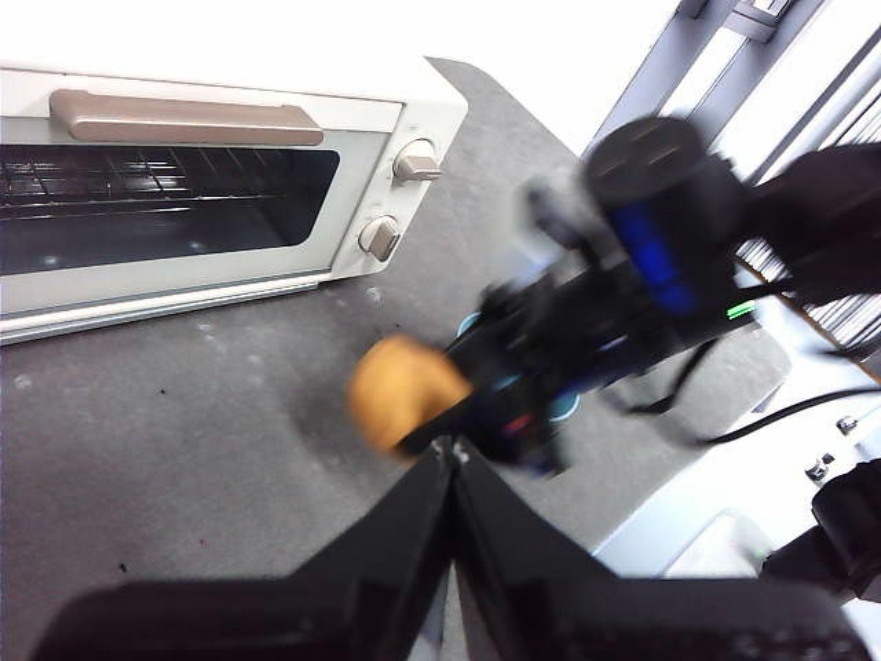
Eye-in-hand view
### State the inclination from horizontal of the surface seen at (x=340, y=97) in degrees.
approximately 85 deg

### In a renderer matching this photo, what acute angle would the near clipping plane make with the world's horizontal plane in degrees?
approximately 52 deg

